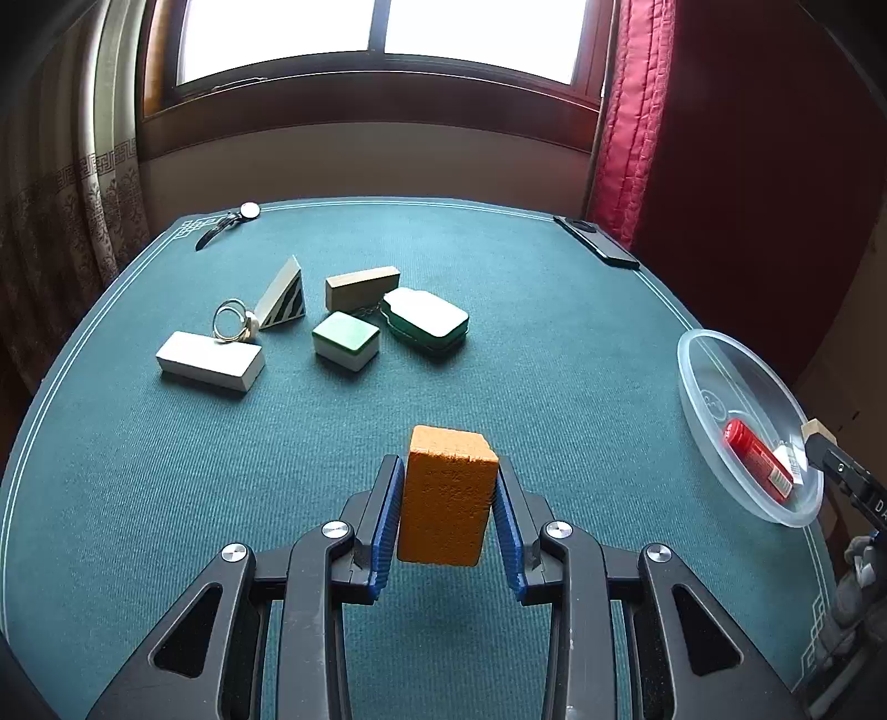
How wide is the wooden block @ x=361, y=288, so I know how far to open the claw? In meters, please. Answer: Approximately 0.029 metres.
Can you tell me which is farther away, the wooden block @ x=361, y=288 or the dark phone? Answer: The dark phone.
